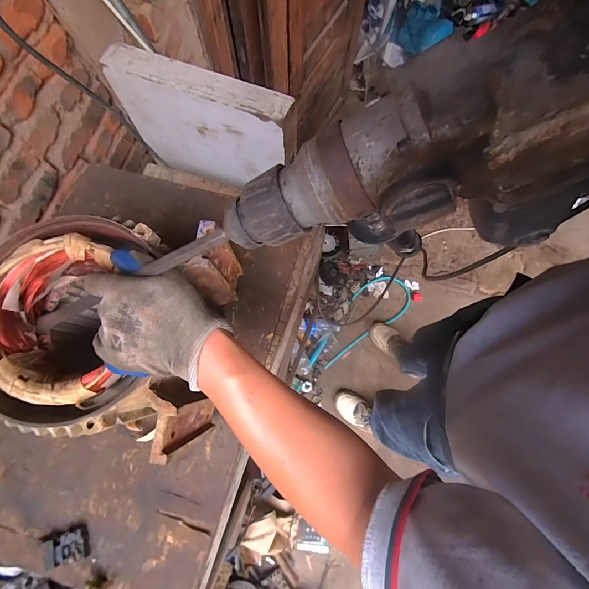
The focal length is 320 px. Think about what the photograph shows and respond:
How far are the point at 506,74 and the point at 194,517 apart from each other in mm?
634

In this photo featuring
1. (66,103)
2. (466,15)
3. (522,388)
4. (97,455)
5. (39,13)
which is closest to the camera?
(522,388)

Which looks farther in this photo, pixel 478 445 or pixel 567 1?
pixel 478 445

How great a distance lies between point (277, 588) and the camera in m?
1.19

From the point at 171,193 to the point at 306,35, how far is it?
2.312 feet

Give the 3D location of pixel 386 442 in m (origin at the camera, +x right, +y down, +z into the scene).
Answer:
(0.242, 0.388, 0.840)

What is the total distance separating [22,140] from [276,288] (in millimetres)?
594

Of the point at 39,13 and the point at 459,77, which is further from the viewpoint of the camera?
the point at 39,13

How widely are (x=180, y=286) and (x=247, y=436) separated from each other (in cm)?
15.3

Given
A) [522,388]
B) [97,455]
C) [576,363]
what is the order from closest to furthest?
[576,363] → [522,388] → [97,455]

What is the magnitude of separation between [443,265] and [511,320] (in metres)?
1.10

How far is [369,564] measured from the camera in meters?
0.22

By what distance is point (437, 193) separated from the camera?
0.614ft

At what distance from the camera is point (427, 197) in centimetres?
18.9

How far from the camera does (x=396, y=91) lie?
18.3 cm

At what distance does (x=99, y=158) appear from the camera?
32.70 inches

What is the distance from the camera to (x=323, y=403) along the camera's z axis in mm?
1370

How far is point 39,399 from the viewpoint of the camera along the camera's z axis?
0.32 meters

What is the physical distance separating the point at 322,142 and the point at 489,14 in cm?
185.5

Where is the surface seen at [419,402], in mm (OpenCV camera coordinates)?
(230, 198, 590)

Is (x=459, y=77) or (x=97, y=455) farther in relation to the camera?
(x=97, y=455)

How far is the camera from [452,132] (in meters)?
0.17

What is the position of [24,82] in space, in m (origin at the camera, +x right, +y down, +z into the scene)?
(-0.519, -0.408, 0.615)
